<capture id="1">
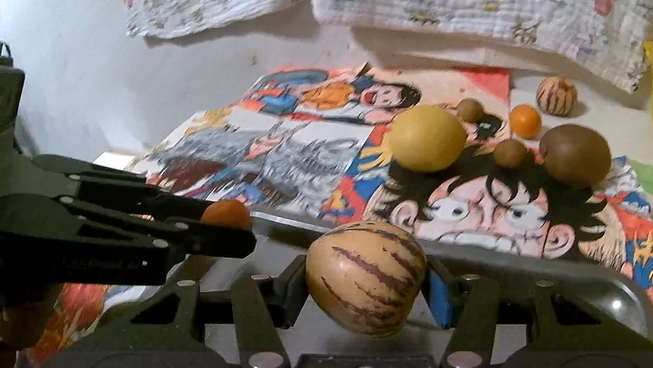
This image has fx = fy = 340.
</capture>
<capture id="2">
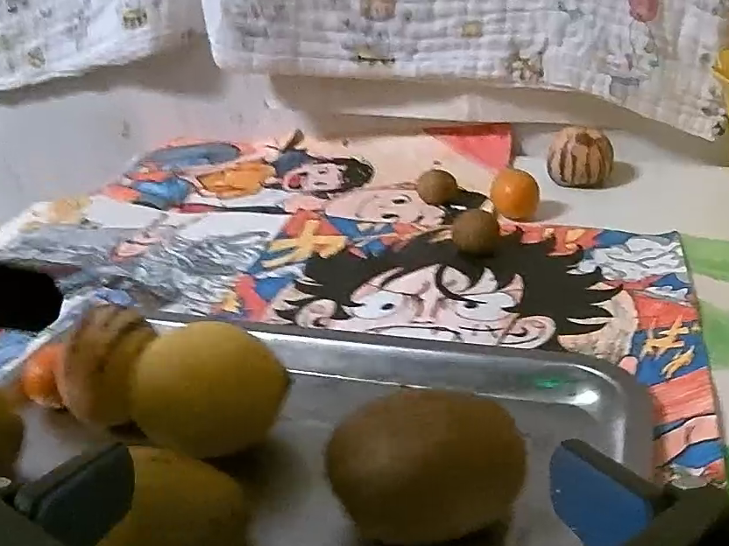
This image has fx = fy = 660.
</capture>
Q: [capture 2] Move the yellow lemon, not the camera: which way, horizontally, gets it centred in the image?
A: right
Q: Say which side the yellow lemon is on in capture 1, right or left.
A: right
